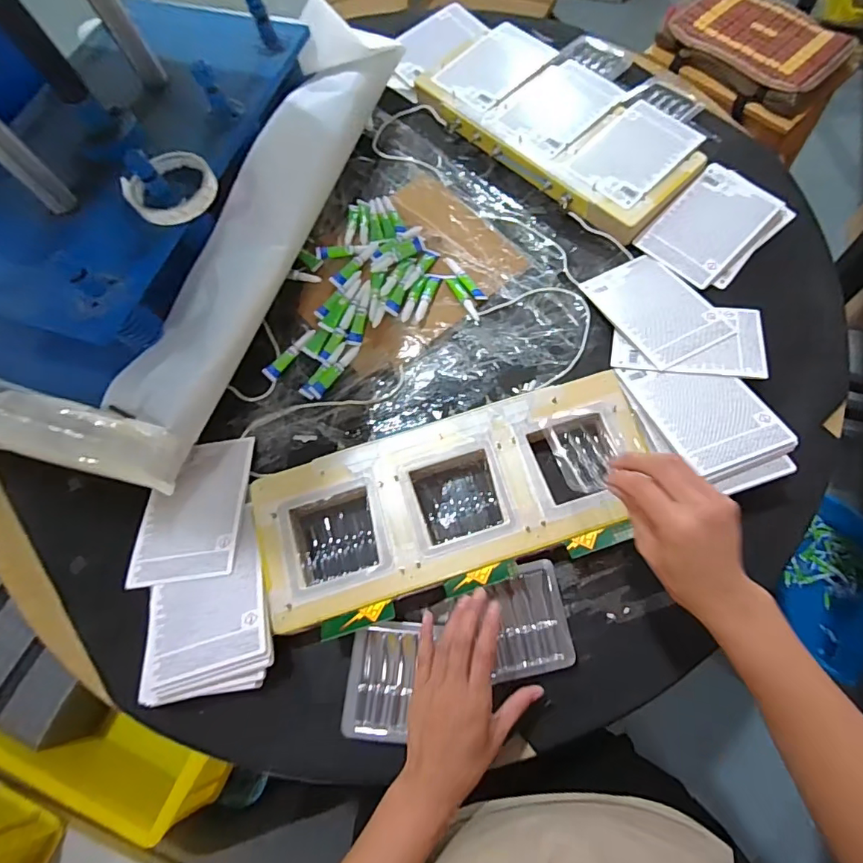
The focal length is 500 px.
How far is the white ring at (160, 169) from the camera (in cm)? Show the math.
Edges: (120, 187), (219, 187)
Physical size: about 10.9 cm
Size in the image = 219 - 120 = 99 px
Distance from the camera = focal length * physical size / size in the image = 500 * 10.9 / 99 = 55.1 cm
